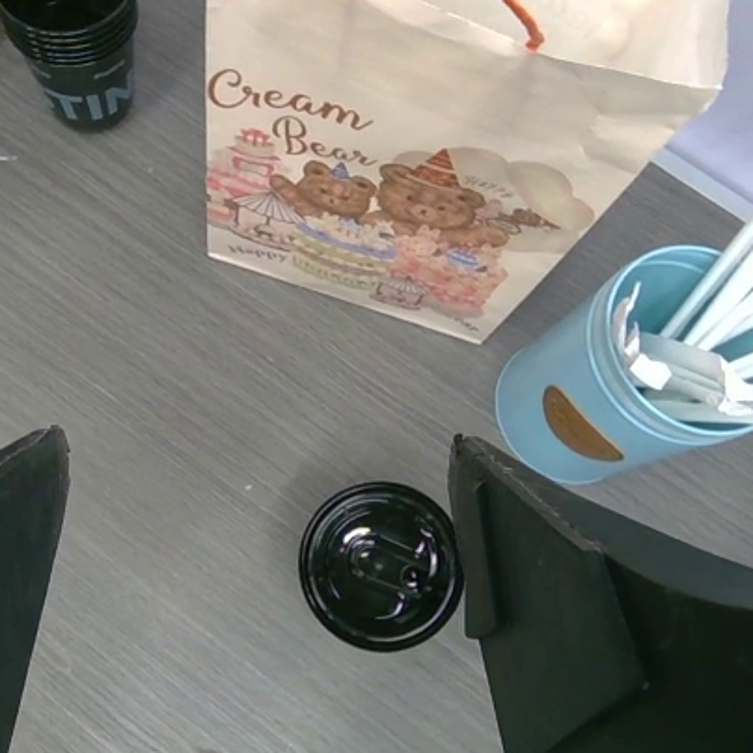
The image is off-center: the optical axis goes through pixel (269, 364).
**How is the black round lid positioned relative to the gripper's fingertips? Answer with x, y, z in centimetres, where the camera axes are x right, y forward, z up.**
(6.6, 26.0, -9.7)

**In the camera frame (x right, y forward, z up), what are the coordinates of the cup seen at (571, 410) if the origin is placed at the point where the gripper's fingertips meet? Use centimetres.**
(17.7, 26.9, -0.9)

